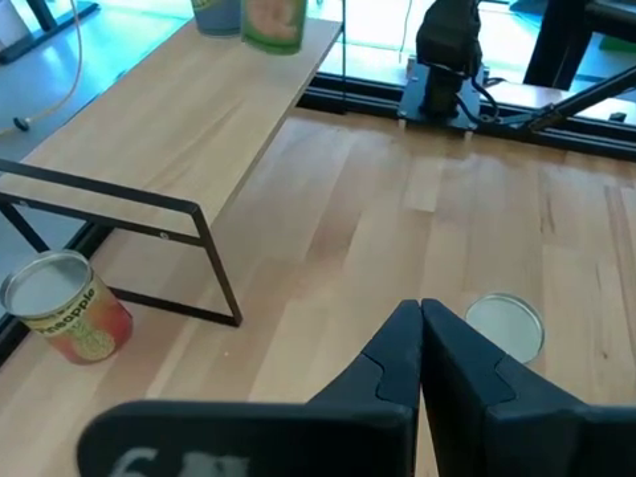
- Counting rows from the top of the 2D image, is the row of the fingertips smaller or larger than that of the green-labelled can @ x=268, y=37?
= Larger
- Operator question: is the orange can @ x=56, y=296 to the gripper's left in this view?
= Yes
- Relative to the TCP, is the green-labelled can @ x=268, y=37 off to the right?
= No
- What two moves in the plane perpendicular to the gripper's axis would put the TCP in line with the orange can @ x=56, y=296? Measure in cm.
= left: 28.0; down: 10.9
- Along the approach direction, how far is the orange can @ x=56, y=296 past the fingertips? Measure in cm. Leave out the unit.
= 22.2
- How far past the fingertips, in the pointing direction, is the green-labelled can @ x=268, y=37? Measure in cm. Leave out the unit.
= 41.2
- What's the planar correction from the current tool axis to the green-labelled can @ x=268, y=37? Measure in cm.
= left: 12.8; up: 10.6
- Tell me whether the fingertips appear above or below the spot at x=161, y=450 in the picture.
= Above
